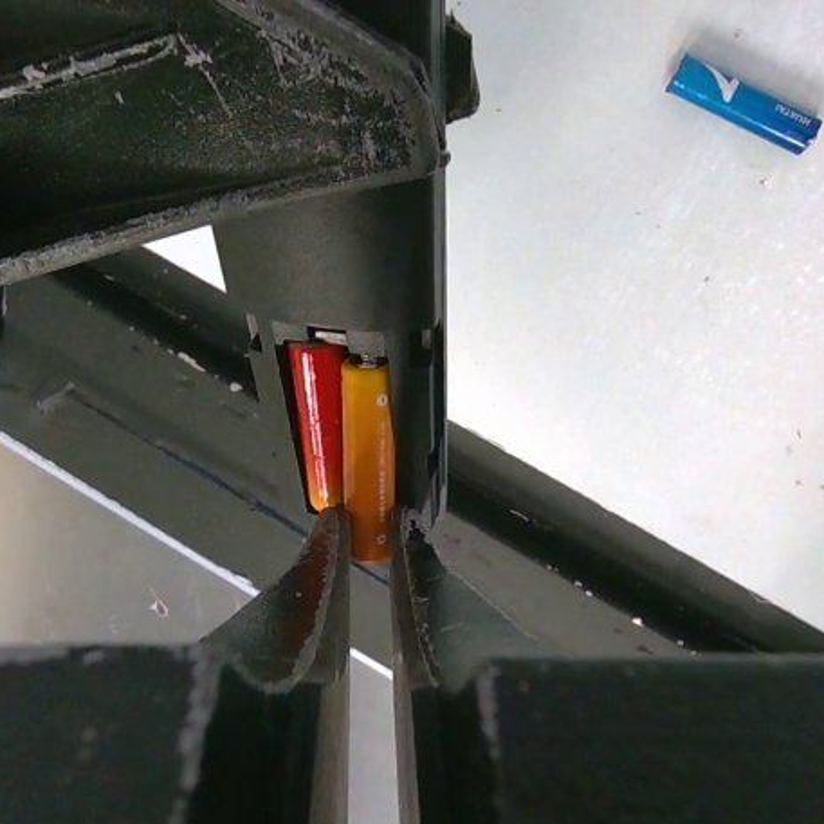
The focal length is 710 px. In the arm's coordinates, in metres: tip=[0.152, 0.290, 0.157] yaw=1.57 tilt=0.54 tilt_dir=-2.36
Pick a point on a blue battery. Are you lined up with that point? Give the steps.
Blue battery: at (698, 82)
Where the gripper would land: (373, 516)
Gap right in the picture: about 0.046 m
Gap up in the picture: about 0.077 m
Picture right, in the arm's axes = (cos(yaw), sin(yaw)) = (cos(1.57), sin(1.57)) = (0.001, 1.000)
Picture up, in the arm's axes = (-sin(yaw), cos(yaw)) = (-1.000, 0.001)
Move = gap right * picture right + gap up * picture up = 0.046 * (0.001, 1.000) + 0.077 * (-1.000, 0.001) = (-0.077, 0.046) m
Goal = tip + move = (0.152, 0.290) + (-0.077, 0.046) = (0.075, 0.336) m
Distance to move = sqrt((-0.077)^2 + 0.046^2) = 0.090 m
Lined up (within 0.02 m)? 0.090 >= 0.02, so no
